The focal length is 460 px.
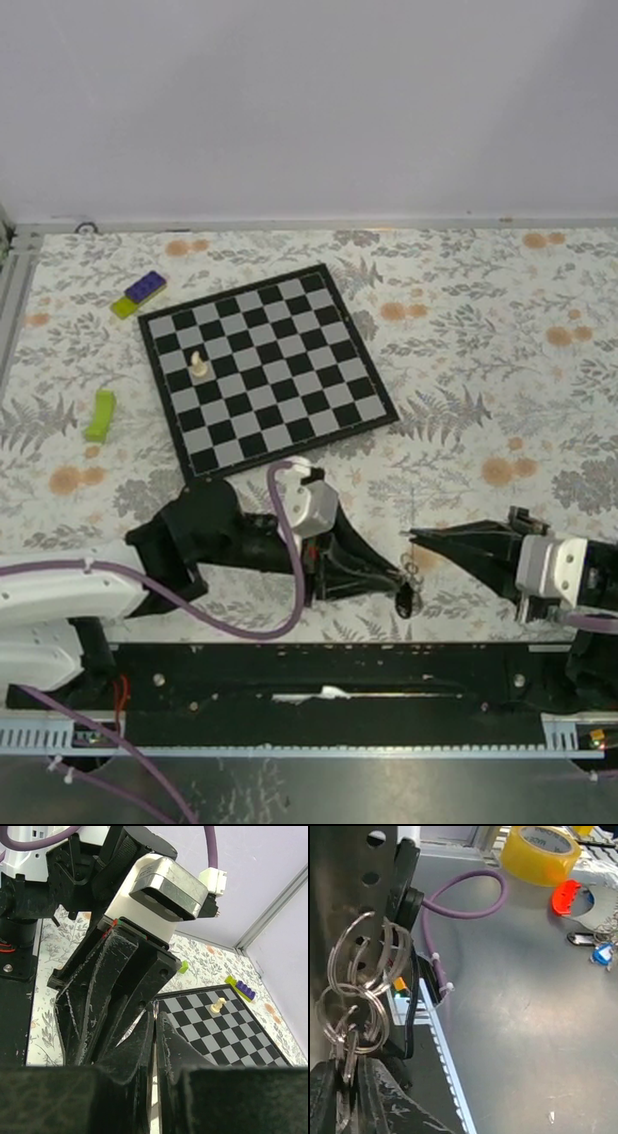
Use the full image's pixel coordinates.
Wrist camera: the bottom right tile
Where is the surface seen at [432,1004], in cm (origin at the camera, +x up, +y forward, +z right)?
(-2.5, 46.4, -3.2)

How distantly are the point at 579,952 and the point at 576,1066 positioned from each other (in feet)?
0.635

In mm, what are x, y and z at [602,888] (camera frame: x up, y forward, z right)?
(131, 738, 192)

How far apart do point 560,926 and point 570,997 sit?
0.447 ft

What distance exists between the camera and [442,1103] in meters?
0.380

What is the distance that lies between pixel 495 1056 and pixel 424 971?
120 millimetres

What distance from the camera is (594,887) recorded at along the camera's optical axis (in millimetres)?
741

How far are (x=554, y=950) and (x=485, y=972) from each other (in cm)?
11.9

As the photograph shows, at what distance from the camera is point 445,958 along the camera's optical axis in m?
0.523

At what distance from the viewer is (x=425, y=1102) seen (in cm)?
37.4

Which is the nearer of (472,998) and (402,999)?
(402,999)

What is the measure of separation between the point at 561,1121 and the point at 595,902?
37.5 cm

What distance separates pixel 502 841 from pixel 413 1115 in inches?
29.56

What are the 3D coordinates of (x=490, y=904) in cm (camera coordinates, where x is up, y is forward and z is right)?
(9.9, 63.8, 3.1)

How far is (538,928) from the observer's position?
2.071 feet

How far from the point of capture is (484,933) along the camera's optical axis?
584 mm

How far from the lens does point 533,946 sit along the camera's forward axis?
597mm

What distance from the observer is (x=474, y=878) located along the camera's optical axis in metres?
0.674

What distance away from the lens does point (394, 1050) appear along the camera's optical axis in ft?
1.281
